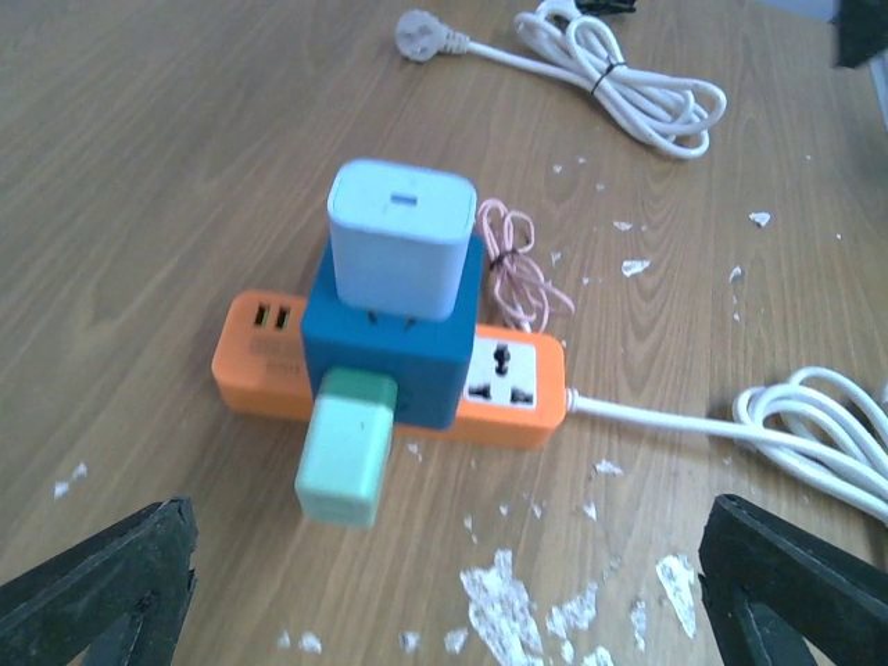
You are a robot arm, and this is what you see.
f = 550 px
**Question:** Someone behind the camera is looking at the orange power strip. Which way should they turn their head to see the blue cube socket, left or right?
A) right B) left
**Answer:** A)

**Question:** Shifting the orange power strip which way, right or left in the camera view, would widen the horizontal gap between it and the blue cube socket?
A) right B) left
**Answer:** B)

